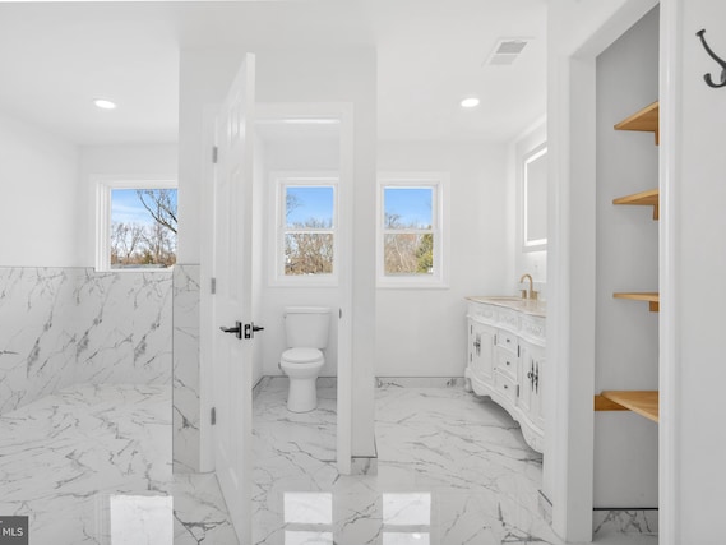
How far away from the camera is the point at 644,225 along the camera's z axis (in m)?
1.78

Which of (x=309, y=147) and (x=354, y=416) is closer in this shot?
(x=354, y=416)

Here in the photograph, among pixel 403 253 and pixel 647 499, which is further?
pixel 403 253

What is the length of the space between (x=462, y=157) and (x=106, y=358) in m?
4.07

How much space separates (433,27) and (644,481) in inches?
94.4

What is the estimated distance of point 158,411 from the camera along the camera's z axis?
10.5ft

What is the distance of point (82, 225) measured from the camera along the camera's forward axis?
3935 mm

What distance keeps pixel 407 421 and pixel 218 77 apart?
272cm

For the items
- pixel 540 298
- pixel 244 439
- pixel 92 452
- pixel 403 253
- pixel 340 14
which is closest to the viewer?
pixel 244 439

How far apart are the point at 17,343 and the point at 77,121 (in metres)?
1.92

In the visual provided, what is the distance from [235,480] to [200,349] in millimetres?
794

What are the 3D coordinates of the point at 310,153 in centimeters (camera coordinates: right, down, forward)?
(-53, -119, 399)

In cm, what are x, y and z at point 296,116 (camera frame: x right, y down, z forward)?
(-39, -91, 233)

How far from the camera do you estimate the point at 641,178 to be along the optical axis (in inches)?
70.1

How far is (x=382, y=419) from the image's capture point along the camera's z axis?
318 cm

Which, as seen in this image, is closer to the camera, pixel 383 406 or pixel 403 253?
pixel 383 406

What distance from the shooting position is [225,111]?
2.02 m

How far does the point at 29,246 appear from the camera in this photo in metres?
3.34

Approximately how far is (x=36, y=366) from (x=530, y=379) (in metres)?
3.97

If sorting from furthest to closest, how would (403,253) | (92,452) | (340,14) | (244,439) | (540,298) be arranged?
(403,253) → (540,298) → (92,452) → (340,14) → (244,439)

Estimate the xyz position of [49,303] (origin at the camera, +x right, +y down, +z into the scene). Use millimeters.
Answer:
(-2844, 278, 3514)

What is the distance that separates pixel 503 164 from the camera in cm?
409

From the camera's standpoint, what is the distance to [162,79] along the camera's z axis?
2666 mm
